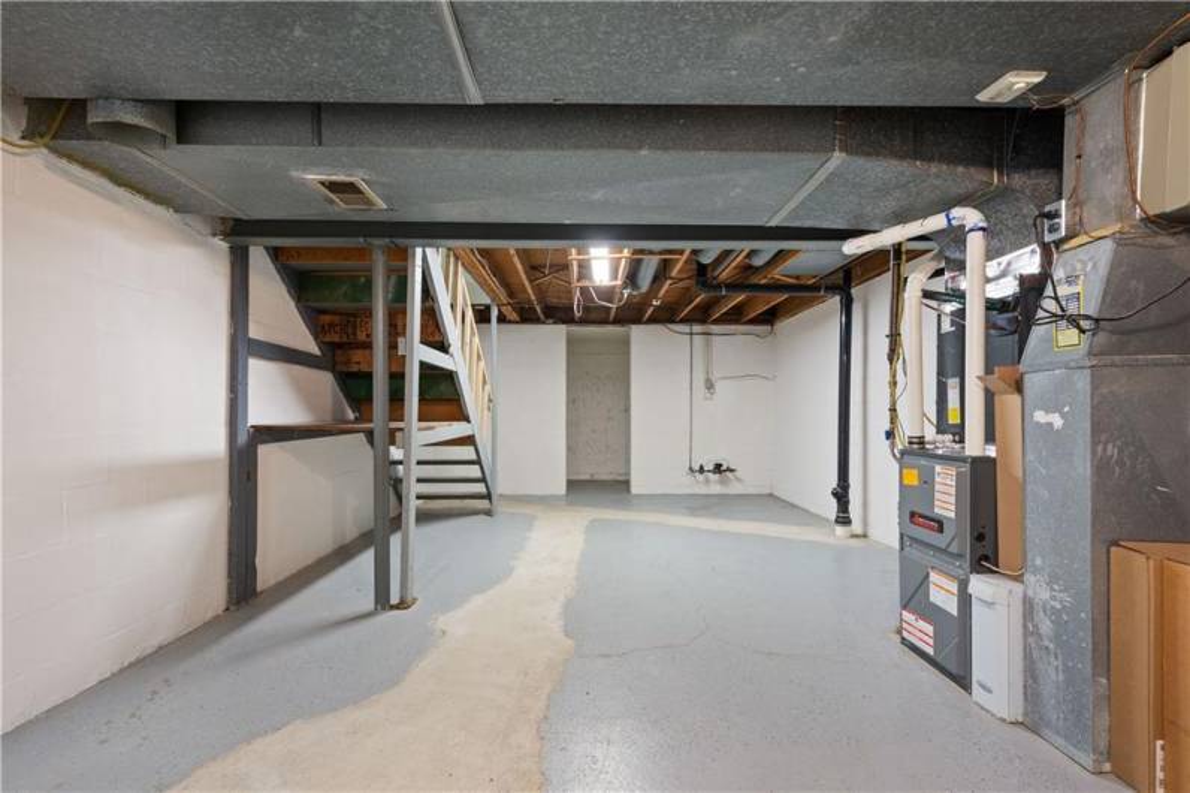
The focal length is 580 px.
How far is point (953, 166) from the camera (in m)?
2.294
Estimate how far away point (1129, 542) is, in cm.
194.3
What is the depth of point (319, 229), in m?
2.938
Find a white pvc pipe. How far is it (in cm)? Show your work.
Location: (972, 302)
Edges: (930, 216), (981, 452)
Apparent span = √((981 − 930)² + (452 − 216)²) = 241 px
Actual span ≈ 100.0 cm
Distance from the camera = focal length × actual span / apparent span = 580 × 100.0 / 241 = 240.7 cm
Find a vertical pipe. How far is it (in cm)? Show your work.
Location: (381, 427)
Edges: (378, 244), (381, 609)
Apparent span = √((381 − 378)² + (609 − 244)²) = 365 px
Actual span ≈ 196.0 cm
Distance from the camera = focal length × actual span / apparent span = 580 × 196.0 / 365 = 311.5 cm
